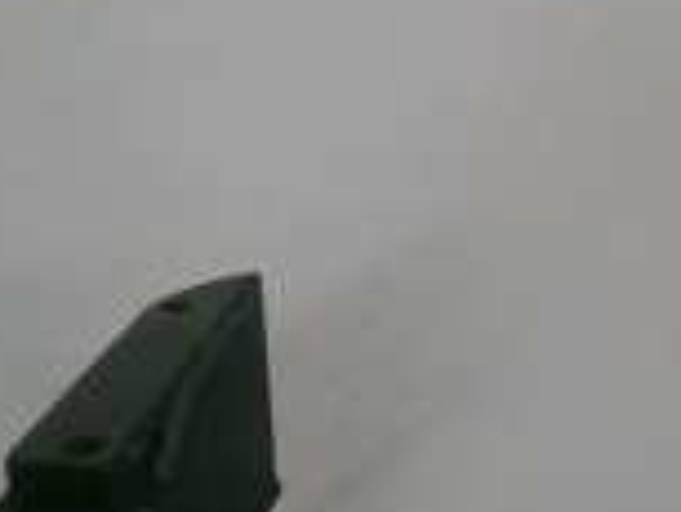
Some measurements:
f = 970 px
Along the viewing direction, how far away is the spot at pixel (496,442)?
16.8 cm
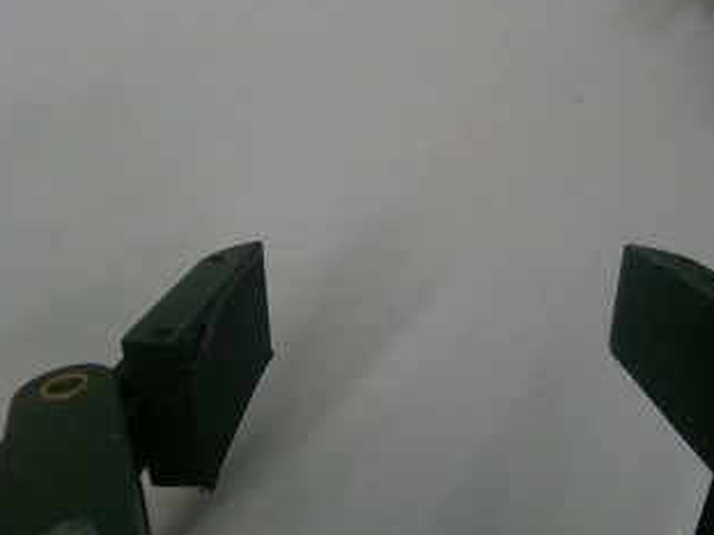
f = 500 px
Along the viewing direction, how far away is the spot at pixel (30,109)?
15.1 cm
